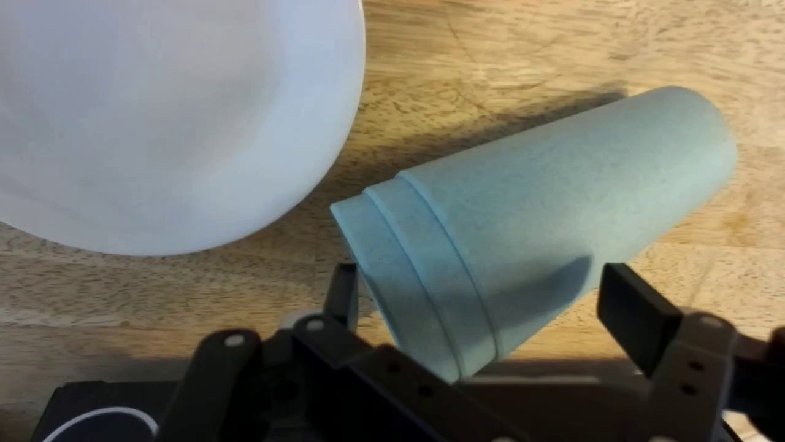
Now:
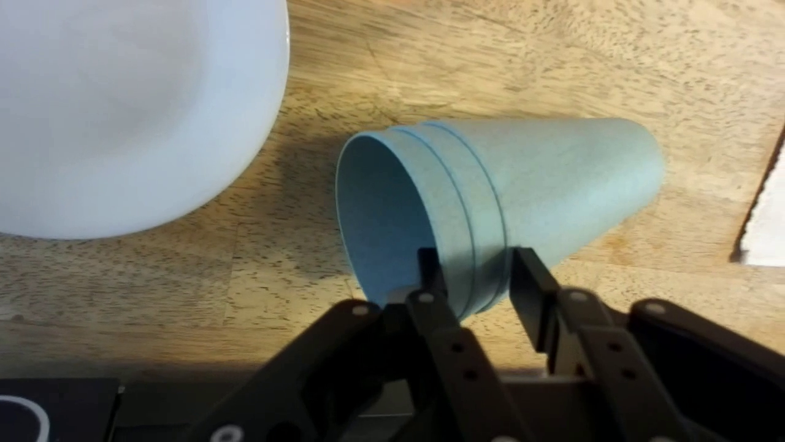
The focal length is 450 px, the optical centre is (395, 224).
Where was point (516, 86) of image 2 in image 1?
[623, 54]
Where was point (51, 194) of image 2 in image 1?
[142, 213]
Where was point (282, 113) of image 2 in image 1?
[359, 110]
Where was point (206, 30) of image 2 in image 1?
[276, 30]
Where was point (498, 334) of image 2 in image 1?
[593, 324]
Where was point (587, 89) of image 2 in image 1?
[712, 48]
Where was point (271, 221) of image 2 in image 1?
hidden
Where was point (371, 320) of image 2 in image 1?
on the gripper
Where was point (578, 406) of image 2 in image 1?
on the gripper
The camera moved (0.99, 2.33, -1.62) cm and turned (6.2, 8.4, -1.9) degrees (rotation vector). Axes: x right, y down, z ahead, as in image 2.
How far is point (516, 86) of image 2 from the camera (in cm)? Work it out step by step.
In image 1: (623, 54)
Lens distortion: small
Corrected for the turn = (623, 54) rotated by (-6.2, -8.4, 1.9) degrees = (544, 122)
Shift in y = 122 − 86 = 36 px
Pixels from centre = 122 − 224 = -102 px
Depth = (focal length × move down − pixels from centre × move ahead) / shift = (450 × 2.33 − (-102) × (-1.62)) / 36 = (1048.5 − 165.24) / 36 = 883.26 / 36 = 24.5 cm
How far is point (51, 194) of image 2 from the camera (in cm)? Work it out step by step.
In image 1: (142, 213)
Lens distortion: small
Corrected for the turn = (142, 213) rotated by (-6.2, -8.4, 1.9) degrees = (46, 253)
Shift in y = 253 − 194 = 59 px
Pixels from centre = 253 − 224 = 29 px
Depth = (focal length × move down − pixels from centre × move ahead) / shift = (450 × 2.33 − 29 × (-1.62)) / 59 = (1048.5 − (-46.98)) / 59 = 1095.48 / 59 = 18.6 cm
